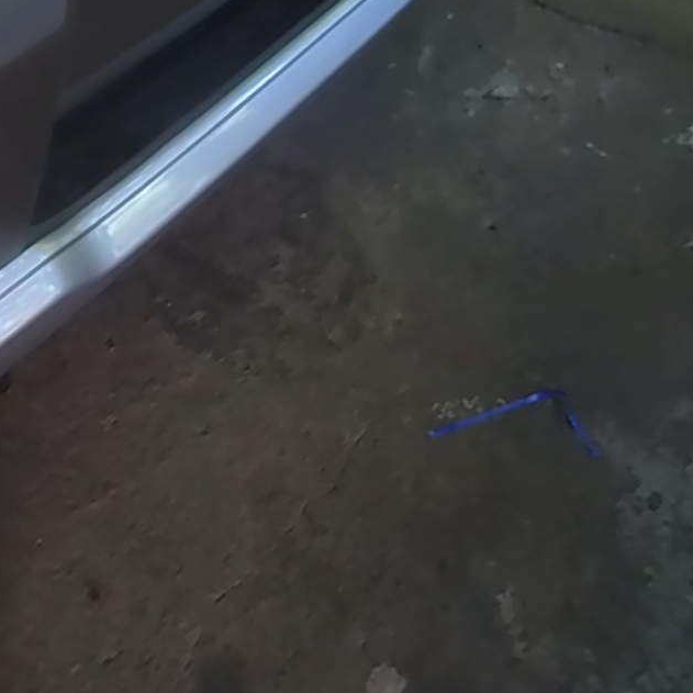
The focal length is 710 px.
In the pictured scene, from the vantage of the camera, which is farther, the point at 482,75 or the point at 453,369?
the point at 482,75

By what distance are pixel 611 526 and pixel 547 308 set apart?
0.259 meters

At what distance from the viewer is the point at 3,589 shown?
2.012 ft

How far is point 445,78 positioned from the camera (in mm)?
1058

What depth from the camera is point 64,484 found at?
0.672m

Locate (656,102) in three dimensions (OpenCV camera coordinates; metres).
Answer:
(0.447, -0.355, 1.069)

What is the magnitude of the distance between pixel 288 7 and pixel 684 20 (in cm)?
93.8

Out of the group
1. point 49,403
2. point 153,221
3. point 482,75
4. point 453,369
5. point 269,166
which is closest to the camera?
point 153,221

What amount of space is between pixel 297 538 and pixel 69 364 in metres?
0.305

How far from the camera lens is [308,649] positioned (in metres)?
0.630

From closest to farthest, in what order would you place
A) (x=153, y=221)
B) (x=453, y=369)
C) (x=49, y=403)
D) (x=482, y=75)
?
1. (x=153, y=221)
2. (x=49, y=403)
3. (x=453, y=369)
4. (x=482, y=75)

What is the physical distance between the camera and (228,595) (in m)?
0.641

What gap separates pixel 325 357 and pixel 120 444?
23.6 centimetres

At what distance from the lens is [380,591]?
0.664m

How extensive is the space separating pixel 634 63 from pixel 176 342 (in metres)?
0.841

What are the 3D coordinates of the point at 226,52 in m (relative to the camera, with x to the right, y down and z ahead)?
(-0.082, -0.201, 0.476)

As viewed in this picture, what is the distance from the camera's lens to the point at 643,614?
674 millimetres

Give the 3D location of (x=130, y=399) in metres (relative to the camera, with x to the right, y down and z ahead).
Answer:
(-0.228, 0.055, 0.730)

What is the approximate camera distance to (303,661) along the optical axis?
62.4 cm

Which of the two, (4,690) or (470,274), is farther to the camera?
(470,274)

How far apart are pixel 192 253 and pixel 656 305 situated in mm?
553

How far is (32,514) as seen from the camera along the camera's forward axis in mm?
651

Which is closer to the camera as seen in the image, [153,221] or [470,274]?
[153,221]
